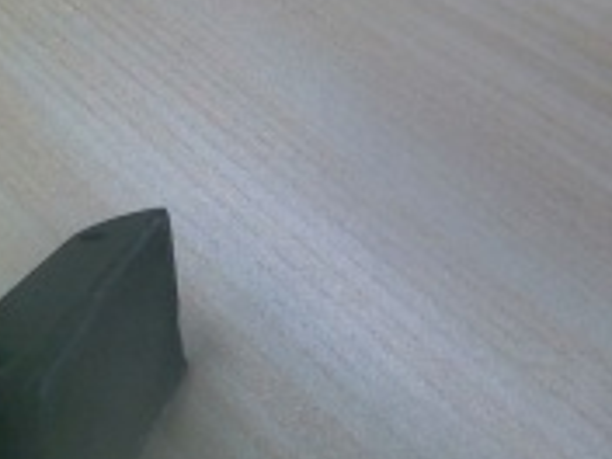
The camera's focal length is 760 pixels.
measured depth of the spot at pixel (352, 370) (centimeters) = 10.4
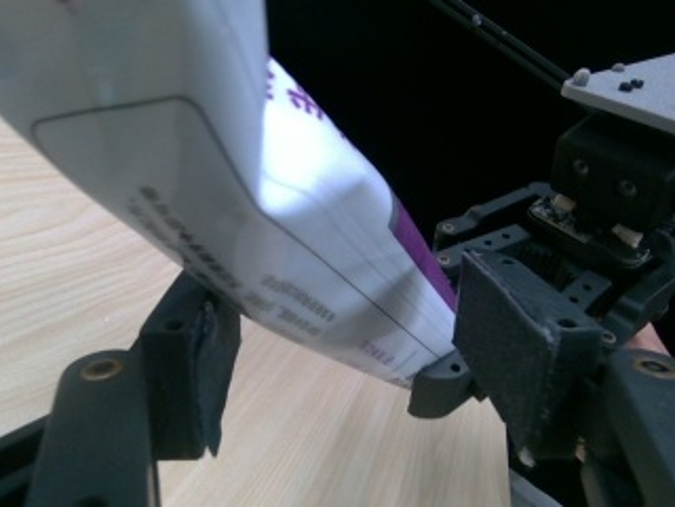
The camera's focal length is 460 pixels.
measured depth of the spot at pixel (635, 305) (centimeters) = 17.1
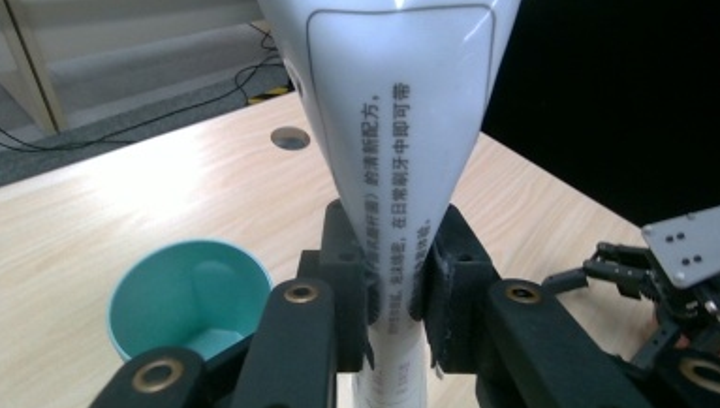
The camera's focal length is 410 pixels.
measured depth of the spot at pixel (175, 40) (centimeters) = 179.1
